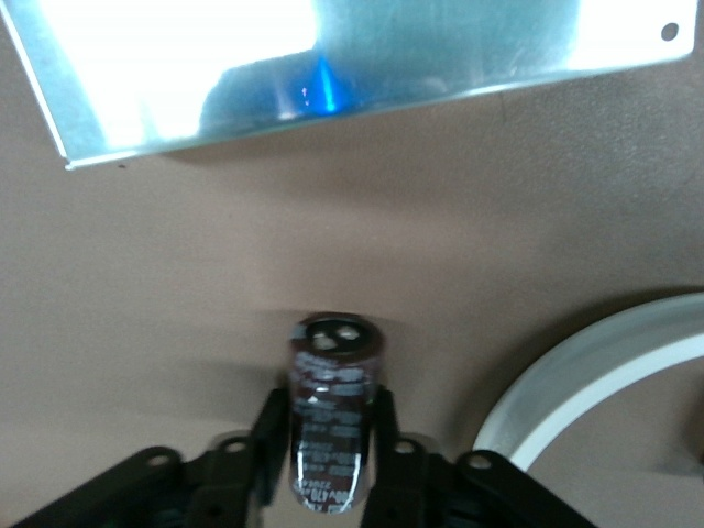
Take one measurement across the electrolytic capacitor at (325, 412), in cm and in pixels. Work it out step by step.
True span: about 2.5 cm
Edges: (291, 411), (370, 414)
Span in pixels = sqrt((370 - 291)^2 + (414 - 411)^2) = 79 px
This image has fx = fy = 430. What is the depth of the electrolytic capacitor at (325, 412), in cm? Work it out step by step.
Distance from the camera = focal length * true span / span in pixels = 430 * 2.5 / 79 = 13.6 cm
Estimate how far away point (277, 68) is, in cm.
8.5
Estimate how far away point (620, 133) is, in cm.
12.4
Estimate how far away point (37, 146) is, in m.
0.126
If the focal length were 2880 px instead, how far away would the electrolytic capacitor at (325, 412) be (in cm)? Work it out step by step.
Distance from the camera = focal length * true span / span in pixels = 2880 * 2.5 / 79 = 91.1 cm
